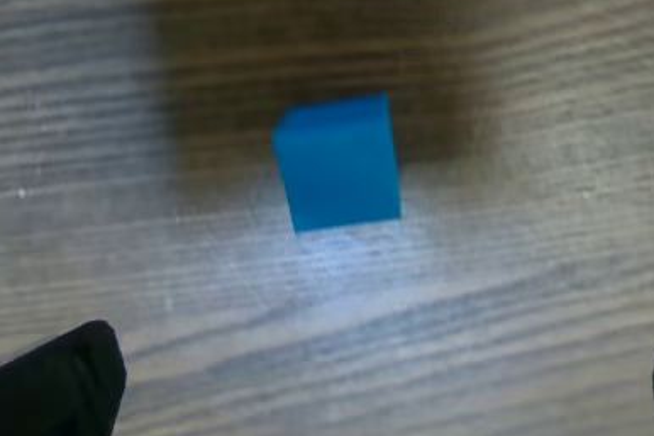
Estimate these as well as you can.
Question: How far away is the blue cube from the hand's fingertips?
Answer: 4.5 cm

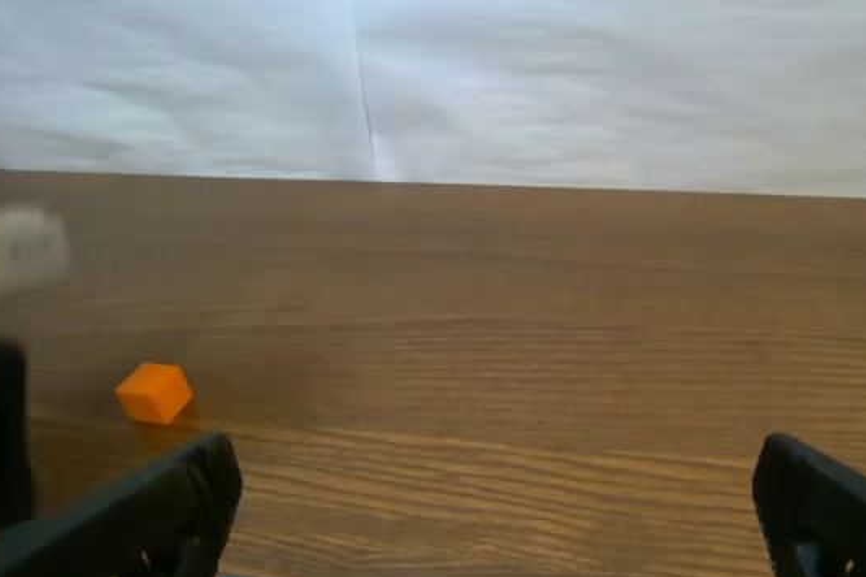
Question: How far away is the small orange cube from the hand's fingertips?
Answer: 30.8 cm

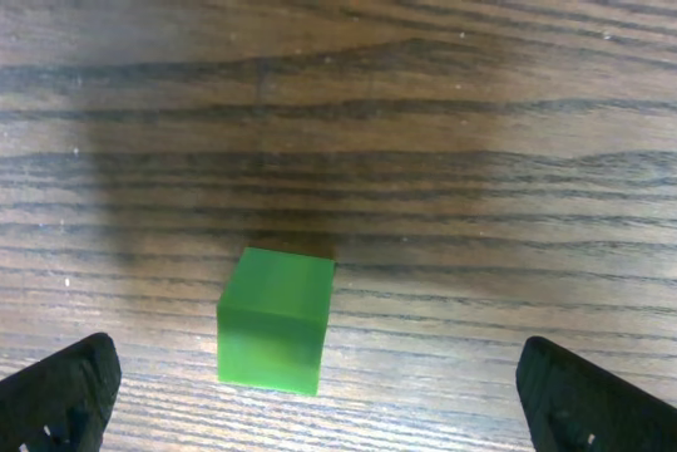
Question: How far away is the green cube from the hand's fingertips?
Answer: 1.6 cm

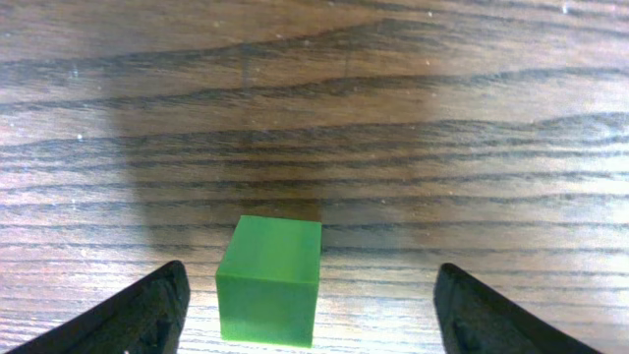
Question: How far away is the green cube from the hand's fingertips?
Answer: 2.4 cm

